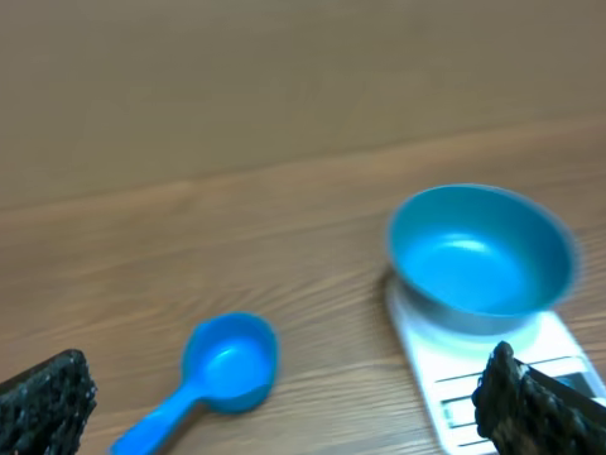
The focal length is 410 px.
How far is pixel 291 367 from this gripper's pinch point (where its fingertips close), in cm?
34.3

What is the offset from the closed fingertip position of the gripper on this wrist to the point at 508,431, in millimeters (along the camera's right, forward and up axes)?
(47, -7, -10)

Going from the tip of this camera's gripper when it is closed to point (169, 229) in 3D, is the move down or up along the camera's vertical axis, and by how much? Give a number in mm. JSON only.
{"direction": "up", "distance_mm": 31}

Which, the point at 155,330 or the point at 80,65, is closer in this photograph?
the point at 155,330

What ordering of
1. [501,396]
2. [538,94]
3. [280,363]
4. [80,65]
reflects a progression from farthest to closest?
[538,94]
[80,65]
[280,363]
[501,396]

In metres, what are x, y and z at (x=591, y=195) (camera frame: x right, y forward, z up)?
(0.401, 0.576, 0.045)

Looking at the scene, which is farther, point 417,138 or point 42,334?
point 417,138

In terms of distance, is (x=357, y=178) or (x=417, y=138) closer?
(x=357, y=178)

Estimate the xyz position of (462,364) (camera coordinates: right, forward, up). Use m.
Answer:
(0.150, 0.387, -0.129)

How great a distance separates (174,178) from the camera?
2.175ft

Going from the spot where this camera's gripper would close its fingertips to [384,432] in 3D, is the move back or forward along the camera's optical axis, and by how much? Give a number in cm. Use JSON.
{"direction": "forward", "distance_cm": 27.4}

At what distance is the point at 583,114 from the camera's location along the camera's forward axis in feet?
2.388

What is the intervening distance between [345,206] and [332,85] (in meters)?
0.184

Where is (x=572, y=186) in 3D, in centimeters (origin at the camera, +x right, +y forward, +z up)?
(38.5, 59.1, 5.9)

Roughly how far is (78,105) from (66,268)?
22.4cm

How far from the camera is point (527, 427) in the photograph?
0.082 m

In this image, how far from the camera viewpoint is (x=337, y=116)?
650mm

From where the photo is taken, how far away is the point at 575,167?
2.038 ft

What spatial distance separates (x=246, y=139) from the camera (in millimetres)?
643

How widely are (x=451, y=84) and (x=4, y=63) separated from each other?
629mm

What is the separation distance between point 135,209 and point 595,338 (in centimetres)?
60.6

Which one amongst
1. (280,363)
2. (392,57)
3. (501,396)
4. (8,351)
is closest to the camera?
(501,396)

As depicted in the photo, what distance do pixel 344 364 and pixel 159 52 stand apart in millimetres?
451

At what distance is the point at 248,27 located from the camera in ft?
1.760

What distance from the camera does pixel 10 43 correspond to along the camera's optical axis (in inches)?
19.36

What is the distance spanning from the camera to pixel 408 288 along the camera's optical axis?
39.1cm

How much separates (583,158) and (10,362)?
0.820 m
